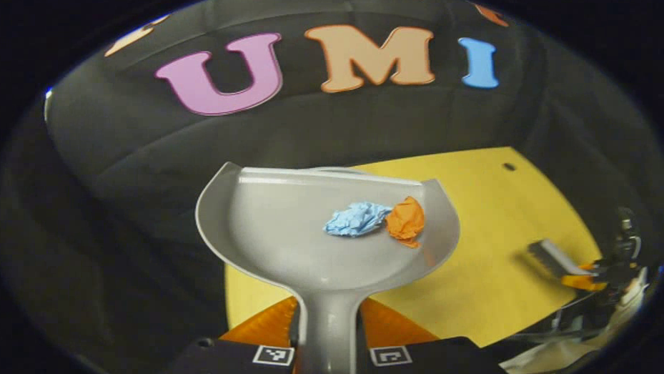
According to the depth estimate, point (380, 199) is 8 in from the camera.
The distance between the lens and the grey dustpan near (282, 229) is 7 in.
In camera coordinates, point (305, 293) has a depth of 4 in.
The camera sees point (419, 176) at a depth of 26 in.
